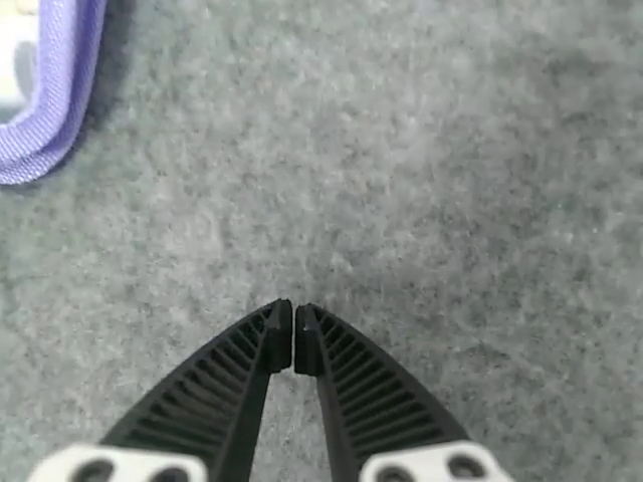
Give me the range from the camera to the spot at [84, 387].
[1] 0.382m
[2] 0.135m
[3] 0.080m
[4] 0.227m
2
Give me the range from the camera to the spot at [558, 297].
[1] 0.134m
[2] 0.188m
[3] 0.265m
1
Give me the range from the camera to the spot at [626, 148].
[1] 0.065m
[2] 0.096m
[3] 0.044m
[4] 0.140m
4
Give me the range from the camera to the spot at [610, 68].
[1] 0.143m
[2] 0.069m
1
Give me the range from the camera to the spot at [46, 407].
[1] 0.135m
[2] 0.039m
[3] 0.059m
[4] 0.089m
1
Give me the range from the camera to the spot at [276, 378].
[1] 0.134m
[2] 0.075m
1
